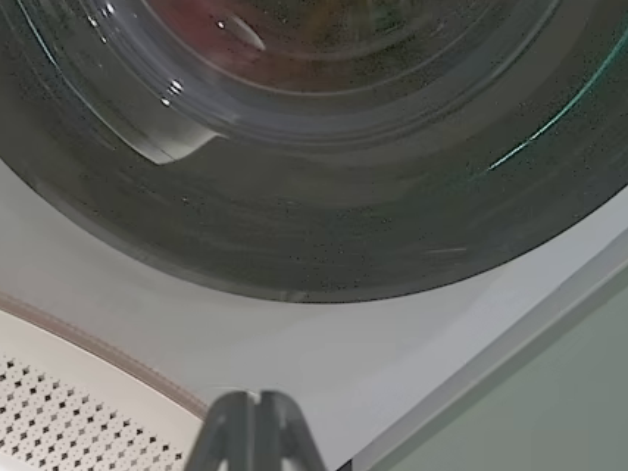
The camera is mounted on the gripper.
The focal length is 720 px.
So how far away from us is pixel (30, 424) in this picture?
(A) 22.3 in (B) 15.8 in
(A)
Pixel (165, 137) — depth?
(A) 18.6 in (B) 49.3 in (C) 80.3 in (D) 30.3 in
(A)
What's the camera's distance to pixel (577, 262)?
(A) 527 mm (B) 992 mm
(A)
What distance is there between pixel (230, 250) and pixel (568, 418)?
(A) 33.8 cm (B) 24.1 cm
(A)
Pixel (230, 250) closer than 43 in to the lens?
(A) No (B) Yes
(B)
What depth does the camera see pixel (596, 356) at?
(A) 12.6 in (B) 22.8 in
(B)
